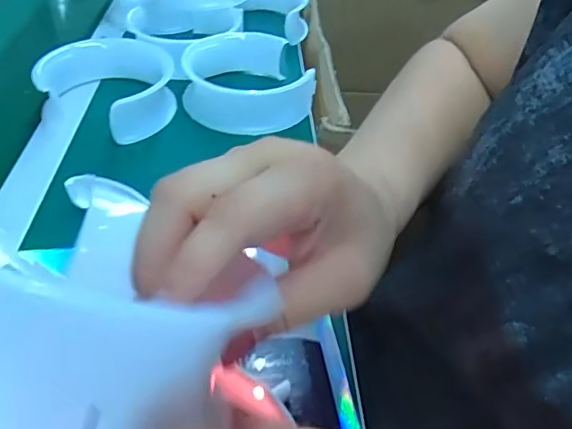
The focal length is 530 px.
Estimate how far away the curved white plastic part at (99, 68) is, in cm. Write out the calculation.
Edges: (31, 76), (172, 76)
Actual size ≈ 15.9 cm
Apparent size = 172 − 31 = 141 px
Distance = focal length × actual size ÷ apparent size = 530 × 15.9 ÷ 141 = 59.8 cm
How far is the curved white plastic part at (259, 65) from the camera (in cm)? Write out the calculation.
Edges: (183, 93), (315, 93)
Actual size ≈ 15.0 cm
Apparent size = 315 − 183 = 132 px
Distance = focal length × actual size ÷ apparent size = 530 × 15.0 ÷ 132 = 60.2 cm
